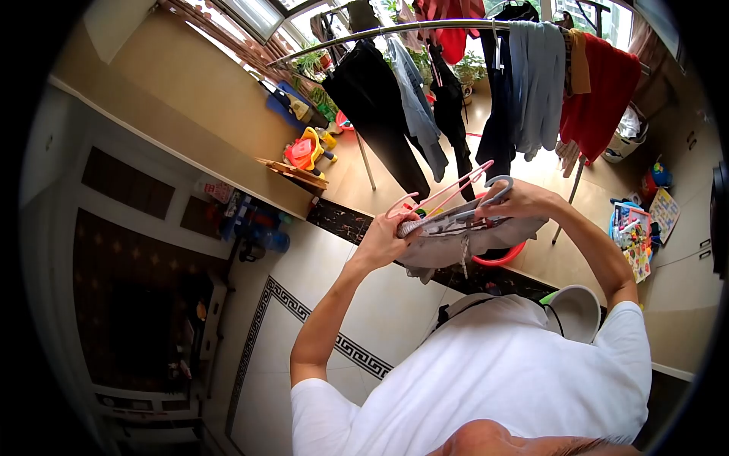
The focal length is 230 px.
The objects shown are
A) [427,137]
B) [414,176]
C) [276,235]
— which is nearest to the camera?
[427,137]

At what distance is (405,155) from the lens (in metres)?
1.165

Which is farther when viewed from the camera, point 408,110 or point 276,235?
point 276,235

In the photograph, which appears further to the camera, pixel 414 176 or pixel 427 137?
pixel 414 176

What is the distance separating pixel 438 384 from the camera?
244 millimetres

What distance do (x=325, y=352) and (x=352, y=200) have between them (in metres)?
1.658

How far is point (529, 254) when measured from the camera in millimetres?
1222

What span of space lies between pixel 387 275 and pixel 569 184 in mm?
1524

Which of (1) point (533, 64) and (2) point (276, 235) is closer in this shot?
(1) point (533, 64)

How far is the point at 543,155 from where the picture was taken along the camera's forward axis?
1.464 metres

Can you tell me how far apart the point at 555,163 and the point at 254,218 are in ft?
9.035

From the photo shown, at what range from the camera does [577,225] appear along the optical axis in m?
0.241

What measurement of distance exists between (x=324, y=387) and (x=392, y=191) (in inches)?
68.28

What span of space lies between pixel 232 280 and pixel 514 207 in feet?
9.732

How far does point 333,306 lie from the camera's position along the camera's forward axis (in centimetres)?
34.3

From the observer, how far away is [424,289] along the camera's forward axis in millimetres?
1465

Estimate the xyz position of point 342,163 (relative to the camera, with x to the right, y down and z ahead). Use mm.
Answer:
(-293, -544, 2130)

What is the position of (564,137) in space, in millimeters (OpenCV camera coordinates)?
(620, -270, 530)

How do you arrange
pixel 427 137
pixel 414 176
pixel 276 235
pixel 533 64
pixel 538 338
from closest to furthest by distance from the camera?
pixel 538 338 < pixel 533 64 < pixel 427 137 < pixel 414 176 < pixel 276 235

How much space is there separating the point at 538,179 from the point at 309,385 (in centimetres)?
164.3

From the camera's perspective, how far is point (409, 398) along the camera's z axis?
234mm

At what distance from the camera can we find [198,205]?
202.0 cm

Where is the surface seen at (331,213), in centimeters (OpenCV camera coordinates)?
(-37.5, -6.3, 203.4)
